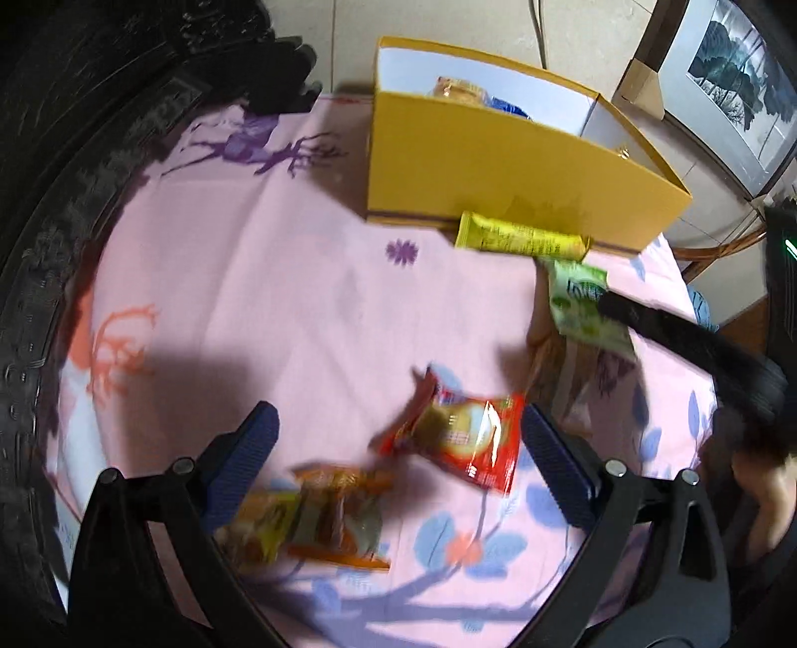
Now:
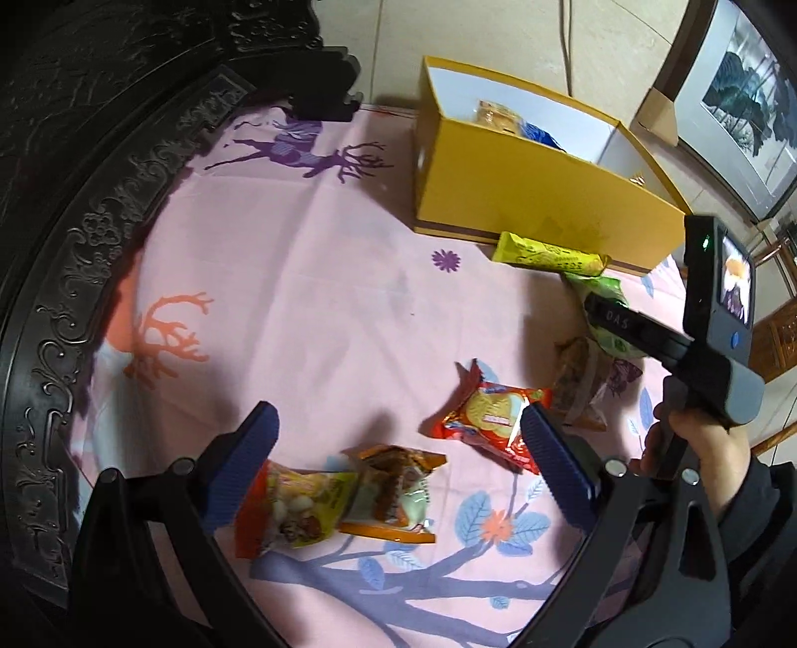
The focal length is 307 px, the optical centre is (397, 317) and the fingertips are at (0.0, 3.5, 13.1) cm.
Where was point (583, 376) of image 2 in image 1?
[560, 378]
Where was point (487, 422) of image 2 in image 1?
[444, 438]
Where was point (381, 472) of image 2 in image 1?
[325, 494]
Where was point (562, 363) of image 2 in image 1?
[535, 363]
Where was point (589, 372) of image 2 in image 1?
[566, 372]
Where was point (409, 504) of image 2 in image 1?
[356, 529]
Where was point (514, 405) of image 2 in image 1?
[474, 418]
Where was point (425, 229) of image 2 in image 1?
[379, 218]
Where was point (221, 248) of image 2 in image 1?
[170, 256]
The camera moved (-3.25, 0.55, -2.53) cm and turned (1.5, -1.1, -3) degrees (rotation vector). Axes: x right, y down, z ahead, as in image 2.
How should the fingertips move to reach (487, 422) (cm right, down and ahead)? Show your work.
Same point in image 1: (444, 438)
Lens distortion: too large to triangulate
Depth ≈ 18.1 cm
Right of the camera ≈ 5.7 cm
Down from the camera ≈ 6.7 cm
From the fingertips = (right, down, depth) − fingertips = (5.7, 6.7, 18.1) − (0.0, 3.5, 13.1) = (5.7, 3.2, 5.0) cm
If I closed now, would that point be between the fingertips? no
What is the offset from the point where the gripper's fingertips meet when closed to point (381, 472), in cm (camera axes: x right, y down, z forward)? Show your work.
Same point in image 1: (325, 494)
Lens distortion: too large to triangulate
Depth ≈ 16.2 cm
Right of the camera ≈ -0.9 cm
Down from the camera ≈ 9.0 cm
From the fingertips = (right, down, depth) − fingertips = (-0.9, 9.0, 16.2) − (0.0, 3.5, 13.1) = (-0.9, 5.5, 3.1) cm
If I closed now, would that point be between the fingertips? no
